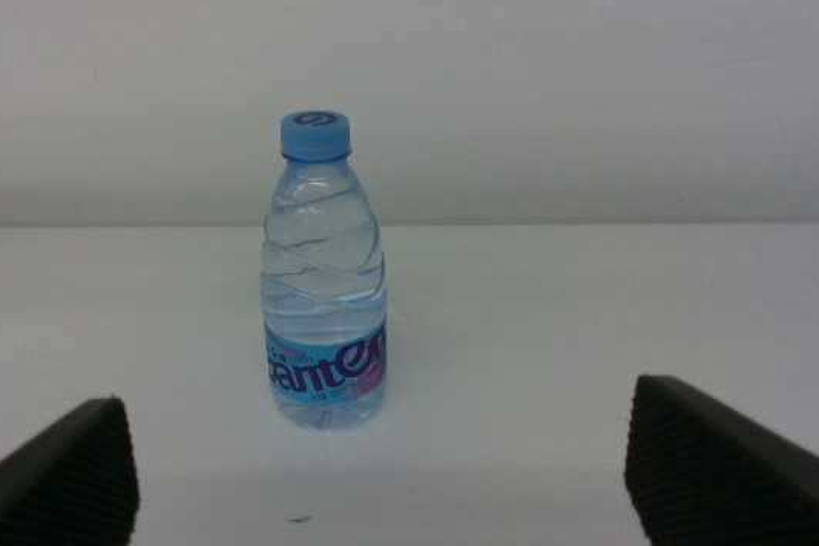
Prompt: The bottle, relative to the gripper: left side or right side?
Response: Left

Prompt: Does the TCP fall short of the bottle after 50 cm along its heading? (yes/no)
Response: No

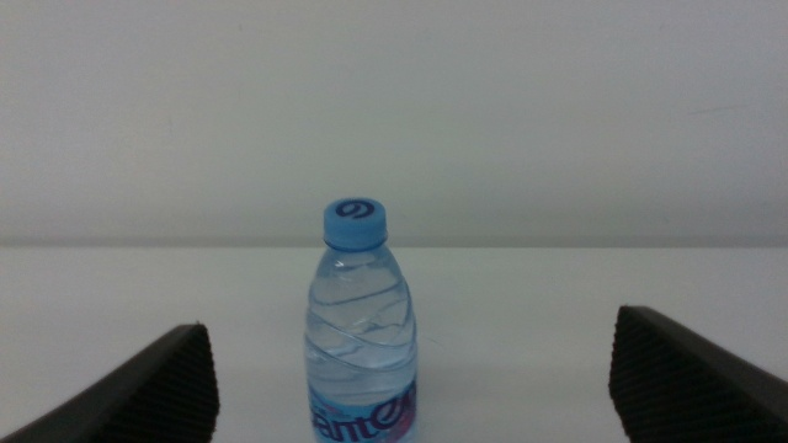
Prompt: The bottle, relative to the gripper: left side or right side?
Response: Left

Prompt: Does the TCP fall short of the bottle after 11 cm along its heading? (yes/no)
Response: Yes

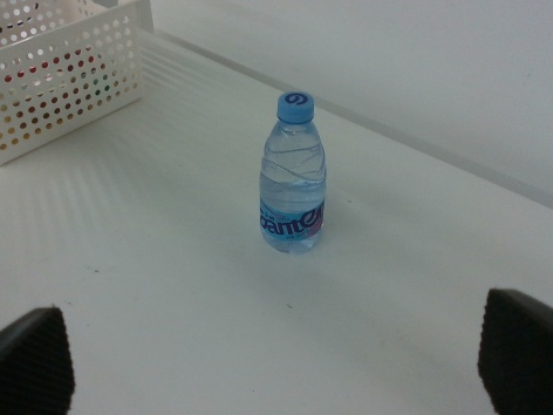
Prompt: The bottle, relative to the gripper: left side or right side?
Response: Right

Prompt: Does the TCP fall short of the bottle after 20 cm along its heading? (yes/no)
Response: Yes

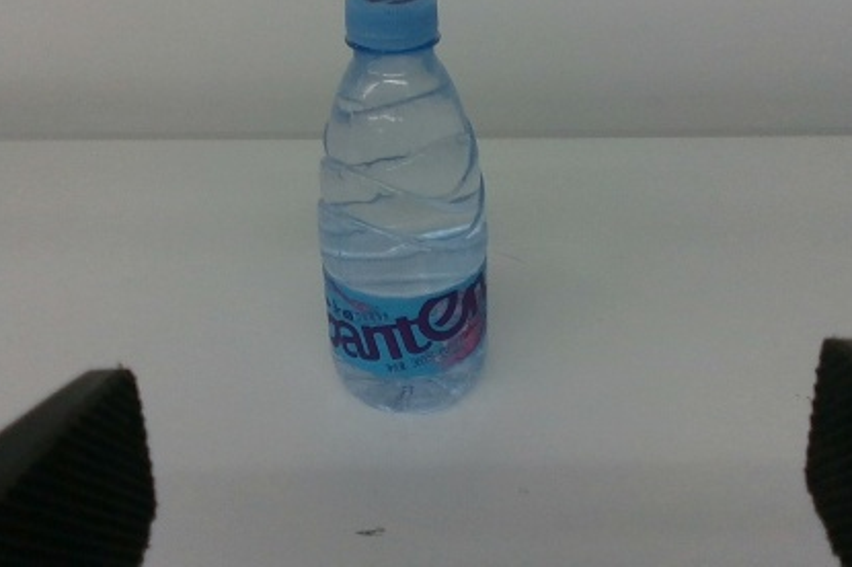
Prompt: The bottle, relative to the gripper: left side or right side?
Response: Left

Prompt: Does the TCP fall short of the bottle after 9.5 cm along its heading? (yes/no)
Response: Yes

